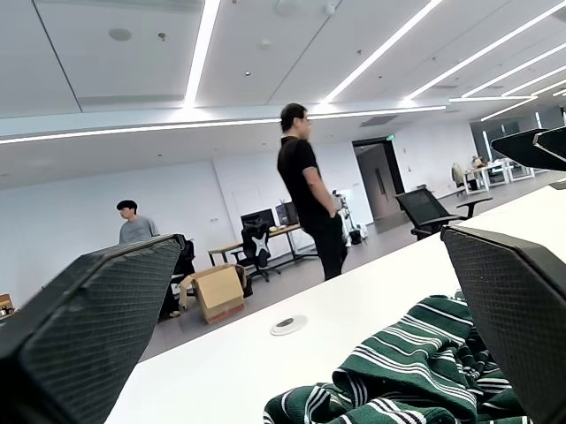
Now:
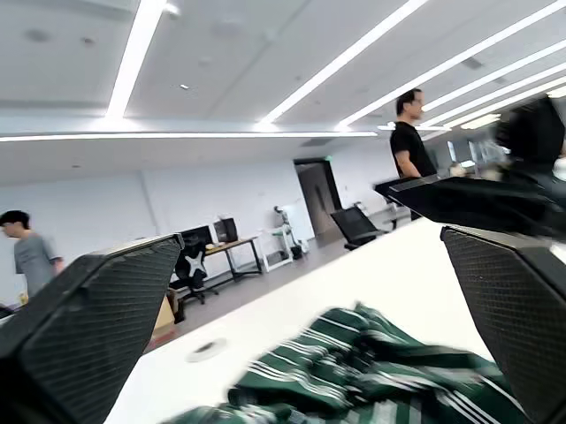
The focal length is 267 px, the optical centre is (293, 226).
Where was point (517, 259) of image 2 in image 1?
on the gripper
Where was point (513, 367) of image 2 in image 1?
on the gripper
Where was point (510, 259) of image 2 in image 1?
on the gripper
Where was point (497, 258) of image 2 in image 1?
on the gripper
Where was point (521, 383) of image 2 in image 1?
on the gripper
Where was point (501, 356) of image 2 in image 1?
on the gripper
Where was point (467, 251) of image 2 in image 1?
on the gripper
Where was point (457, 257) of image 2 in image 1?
on the gripper
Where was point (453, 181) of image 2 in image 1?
moved
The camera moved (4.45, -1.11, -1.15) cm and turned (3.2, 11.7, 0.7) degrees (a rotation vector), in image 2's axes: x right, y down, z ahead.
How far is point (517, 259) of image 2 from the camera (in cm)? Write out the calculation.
Same point in image 1: it moves with the camera, so can't triangulate
Depth ≈ 6.2 cm
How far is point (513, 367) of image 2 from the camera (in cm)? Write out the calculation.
Same point in image 1: it moves with the camera, so can't triangulate
Depth ≈ 6.5 cm
